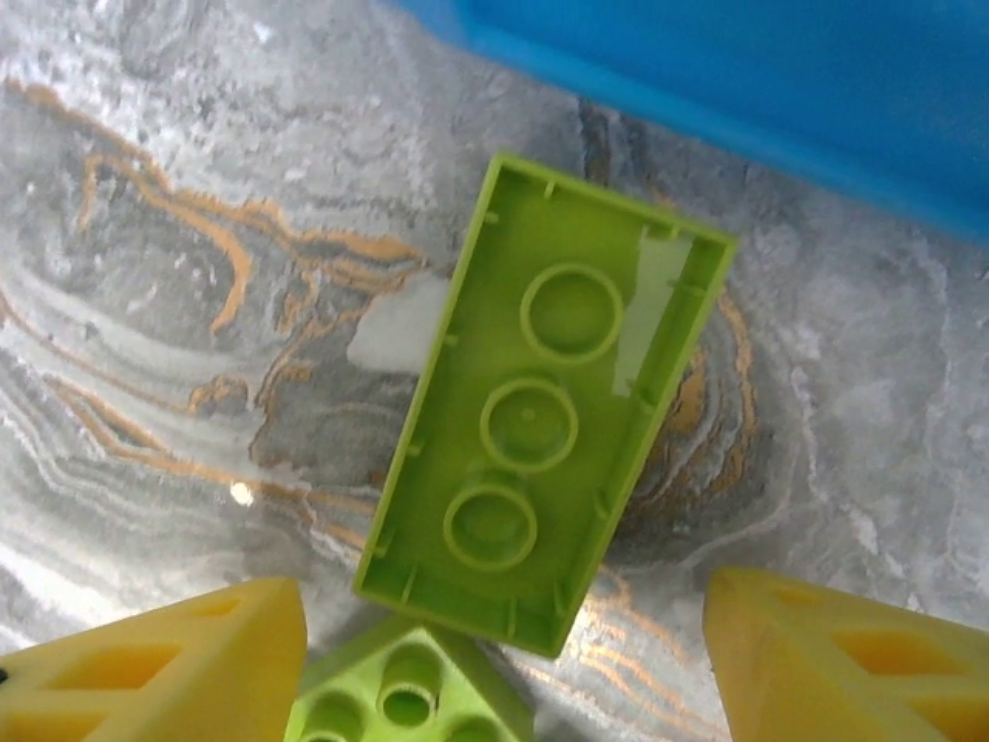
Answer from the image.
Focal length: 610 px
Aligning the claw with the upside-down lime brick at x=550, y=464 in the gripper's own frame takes 0.007 metres to the right and 0.024 metres up.
